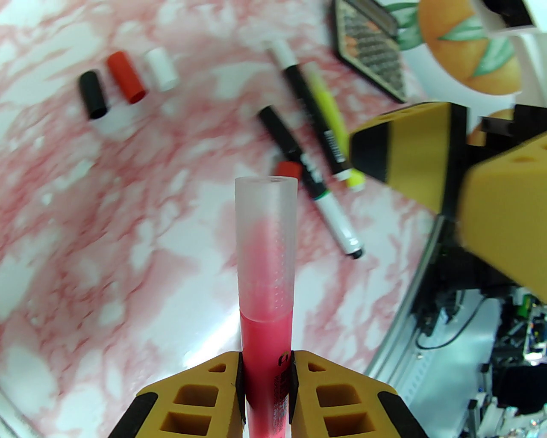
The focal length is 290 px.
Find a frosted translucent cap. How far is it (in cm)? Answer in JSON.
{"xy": [265, 231], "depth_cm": 6.6}
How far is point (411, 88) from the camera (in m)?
0.41
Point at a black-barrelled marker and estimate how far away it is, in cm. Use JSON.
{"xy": [295, 150], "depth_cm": 21.3}
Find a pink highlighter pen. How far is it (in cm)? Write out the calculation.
Position in the image: (265, 333)
Opposite edges: (240, 306), (293, 307)
Span in pixels = √((293 - 240)² + (307 - 306)²) = 53 px
Real span ≈ 1.4 cm
Distance = focal length × real span / span in pixels = 290 × 1.4 / 53 = 7.7 cm
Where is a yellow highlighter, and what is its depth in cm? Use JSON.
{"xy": [331, 124], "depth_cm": 24.9}
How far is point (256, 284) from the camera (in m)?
0.07
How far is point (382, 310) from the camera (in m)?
0.27
